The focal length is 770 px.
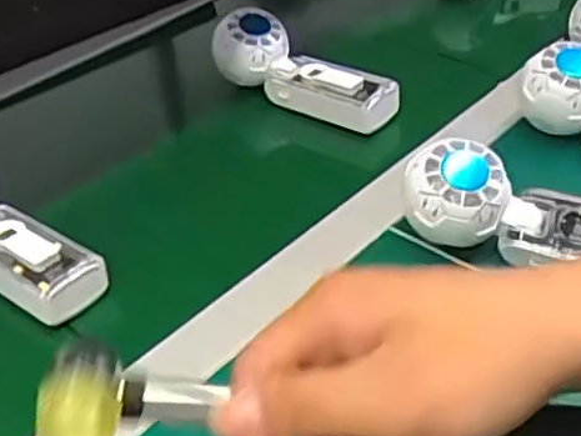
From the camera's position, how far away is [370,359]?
9.74 inches

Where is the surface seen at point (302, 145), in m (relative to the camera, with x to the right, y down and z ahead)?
(0.010, -0.060, 0.637)

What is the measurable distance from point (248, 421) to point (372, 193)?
0.876ft

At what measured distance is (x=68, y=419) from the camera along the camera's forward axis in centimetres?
23.2

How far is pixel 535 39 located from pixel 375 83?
11.20 inches

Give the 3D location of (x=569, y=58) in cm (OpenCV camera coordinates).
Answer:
(19.1, -10.9, 52.2)

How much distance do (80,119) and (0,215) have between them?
1.303ft

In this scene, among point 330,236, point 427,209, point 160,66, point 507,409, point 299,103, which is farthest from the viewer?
point 160,66

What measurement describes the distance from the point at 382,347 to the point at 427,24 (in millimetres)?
600

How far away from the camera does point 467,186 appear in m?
0.438

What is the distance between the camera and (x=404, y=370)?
0.241m

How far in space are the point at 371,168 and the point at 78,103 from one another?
41.9 cm

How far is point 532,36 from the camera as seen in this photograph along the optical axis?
782mm

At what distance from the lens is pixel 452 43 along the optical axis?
2.558ft

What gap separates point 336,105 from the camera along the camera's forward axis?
580 millimetres

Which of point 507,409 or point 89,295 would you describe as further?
point 89,295

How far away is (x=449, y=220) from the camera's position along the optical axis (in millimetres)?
437

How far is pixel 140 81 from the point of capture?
859 mm

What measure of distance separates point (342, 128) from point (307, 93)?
0.127ft

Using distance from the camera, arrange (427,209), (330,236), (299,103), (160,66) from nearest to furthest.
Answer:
(427,209), (330,236), (299,103), (160,66)

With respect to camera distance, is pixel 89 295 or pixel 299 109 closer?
pixel 89 295

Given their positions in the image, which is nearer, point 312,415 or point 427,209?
point 312,415

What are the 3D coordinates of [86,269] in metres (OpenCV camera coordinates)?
(-0.121, 0.030, 0.464)
